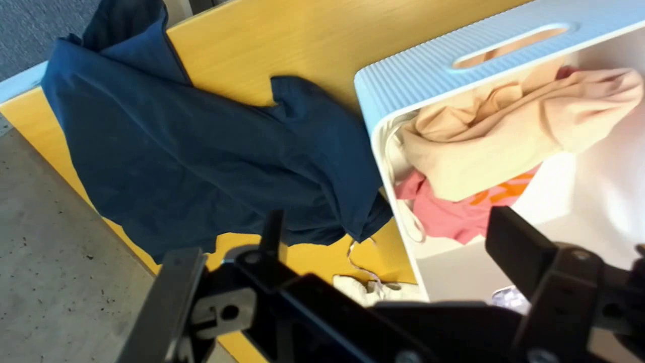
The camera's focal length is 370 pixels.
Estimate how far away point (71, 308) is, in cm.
44.7
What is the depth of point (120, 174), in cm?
47.1
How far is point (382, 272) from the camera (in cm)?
64.9
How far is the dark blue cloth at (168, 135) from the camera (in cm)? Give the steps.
True size ≈ 42.2 cm
Edges: (47, 69), (360, 240)
Size in pixels = √((360 − 47)² + (240 − 69)²) = 357 px
Depth = focal length × true size / size in pixels = 370 × 42.2 / 357 = 43.7 cm
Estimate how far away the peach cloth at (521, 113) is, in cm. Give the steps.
True size ≈ 9.5 cm
Edges: (509, 82), (541, 161)
Size in pixels = √((541 − 509)² + (161 − 82)²) = 85 px
Depth = focal length × true size / size in pixels = 370 × 9.5 / 85 = 41.4 cm
